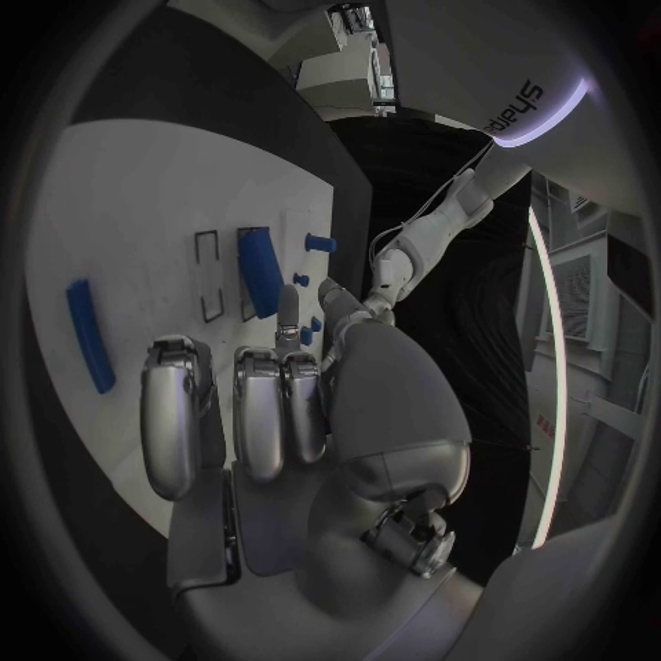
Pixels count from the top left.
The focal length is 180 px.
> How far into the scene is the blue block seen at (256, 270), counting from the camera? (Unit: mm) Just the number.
142
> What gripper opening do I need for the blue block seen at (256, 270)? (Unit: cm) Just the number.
3.3
